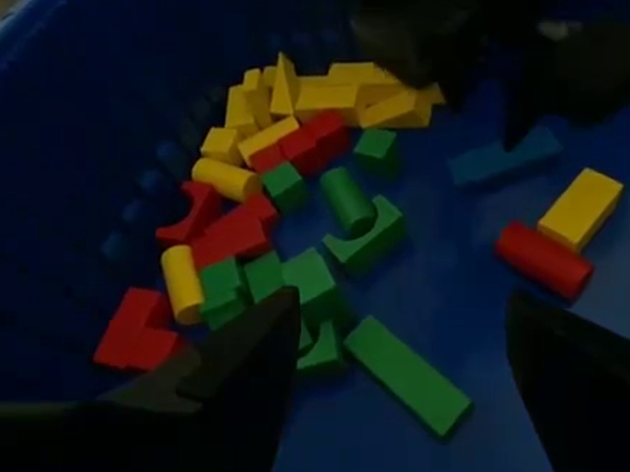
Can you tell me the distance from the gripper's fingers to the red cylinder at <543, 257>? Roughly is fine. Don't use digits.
twenty-four centimetres

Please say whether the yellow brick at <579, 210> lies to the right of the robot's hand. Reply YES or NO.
YES

